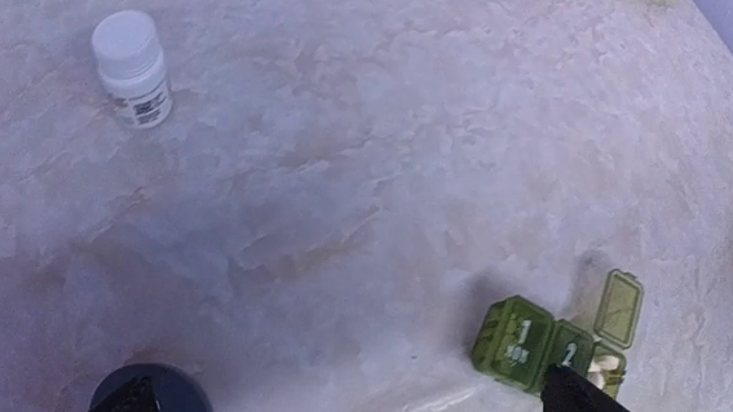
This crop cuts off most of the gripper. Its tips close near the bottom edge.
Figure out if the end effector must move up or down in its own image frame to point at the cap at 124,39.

Up

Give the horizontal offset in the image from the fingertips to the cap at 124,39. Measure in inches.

Left 3.8 inches

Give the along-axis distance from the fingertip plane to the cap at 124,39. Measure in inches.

4.8 inches

